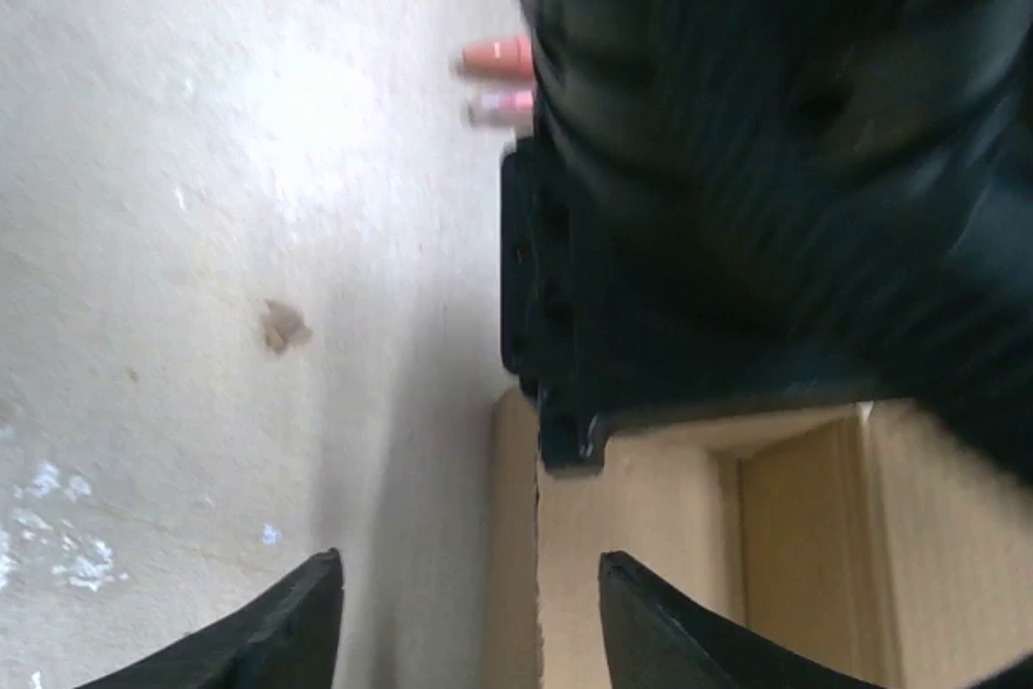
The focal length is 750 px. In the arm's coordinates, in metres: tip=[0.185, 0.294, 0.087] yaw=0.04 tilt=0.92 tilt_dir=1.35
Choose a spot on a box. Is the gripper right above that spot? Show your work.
Box: at (827, 523)
Spot straight below the gripper: (389, 516)
Gap right in the picture ≈ 0.133 m
Gap up in the picture ≈ -0.003 m
Picture right, in the arm's axes = (cos(yaw), sin(yaw)) = (cos(0.04), sin(0.04)) = (0.999, 0.040)
Picture up, in the arm's axes = (-sin(yaw), cos(yaw)) = (-0.040, 0.999)
Move = gap right * picture right + gap up * picture up = 0.133 * (0.999, 0.040) + (-0.003) * (-0.040, 0.999) = (0.133, 0.002) m
Goal = tip + move = (0.185, 0.294) + (0.133, 0.002) = (0.318, 0.296) m
Distance to move = sqrt(0.133^2 + 0.002^2) = 0.133 m
Lined up (within 0.02 m)? 0.133 >= 0.02, so no
